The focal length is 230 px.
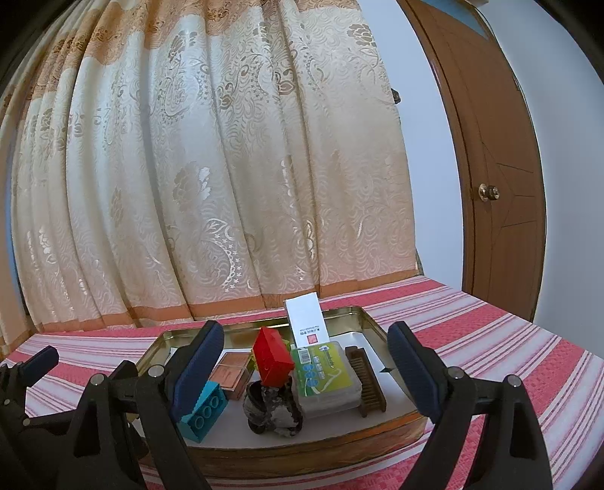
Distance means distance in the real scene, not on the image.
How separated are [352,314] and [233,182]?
31.3 cm

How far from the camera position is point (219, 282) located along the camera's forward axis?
16.73 inches

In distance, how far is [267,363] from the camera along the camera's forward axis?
19.5 cm

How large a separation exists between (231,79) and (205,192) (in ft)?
0.871

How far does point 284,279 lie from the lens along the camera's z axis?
1.495ft

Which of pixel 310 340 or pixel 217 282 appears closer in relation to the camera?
pixel 310 340

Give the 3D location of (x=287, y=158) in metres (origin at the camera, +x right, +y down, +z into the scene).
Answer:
(-0.030, -0.181, 0.387)

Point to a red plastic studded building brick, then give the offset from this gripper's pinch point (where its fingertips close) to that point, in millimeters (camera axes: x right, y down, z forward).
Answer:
(272,357), offset (-29, 49, 60)

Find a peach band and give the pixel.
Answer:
[227,307]

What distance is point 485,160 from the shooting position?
567 millimetres

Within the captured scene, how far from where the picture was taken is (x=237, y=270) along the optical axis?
1.393ft

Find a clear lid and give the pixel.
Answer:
[230,371]

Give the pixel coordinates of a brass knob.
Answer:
(488,192)

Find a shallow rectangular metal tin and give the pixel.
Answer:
(364, 314)

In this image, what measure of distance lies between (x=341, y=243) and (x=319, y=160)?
16.4cm

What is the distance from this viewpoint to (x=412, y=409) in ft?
0.532

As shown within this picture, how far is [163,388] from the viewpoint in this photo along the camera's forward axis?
0.061m

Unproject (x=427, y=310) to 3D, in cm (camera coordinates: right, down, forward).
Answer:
(21.3, 8.8, 35.5)

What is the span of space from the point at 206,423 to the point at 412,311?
34.8 cm

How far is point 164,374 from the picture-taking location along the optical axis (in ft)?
0.215

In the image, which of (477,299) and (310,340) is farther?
(477,299)

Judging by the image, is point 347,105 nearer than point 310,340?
No
